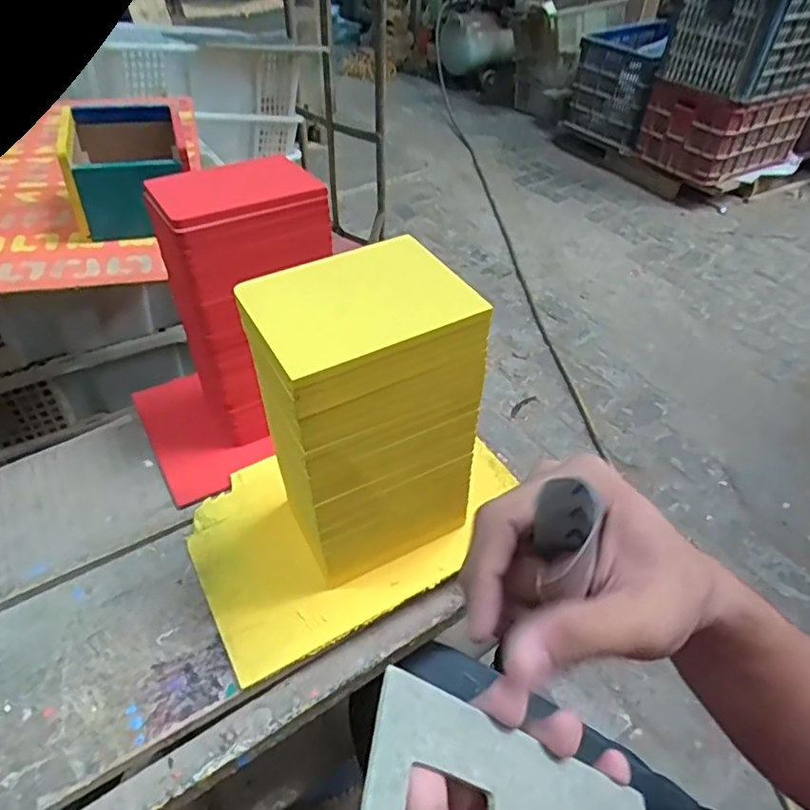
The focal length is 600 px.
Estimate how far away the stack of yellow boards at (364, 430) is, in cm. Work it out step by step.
Opposite edges: (343, 252), (419, 547)
Actual size ≈ 23.9 cm
Size in pixels = √((419 - 343)² + (547 - 252)²) = 305 px
Distance = focal length · actual size / size in pixels = 600 · 23.9 / 305 = 47.0 cm
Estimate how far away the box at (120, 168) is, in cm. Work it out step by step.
Opposite edges: (121, 104), (121, 239)
Actual size ≈ 16.7 cm
Size in pixels = 239 - 104 = 135 px
Distance = focal length · actual size / size in pixels = 600 · 16.7 / 135 = 74.2 cm
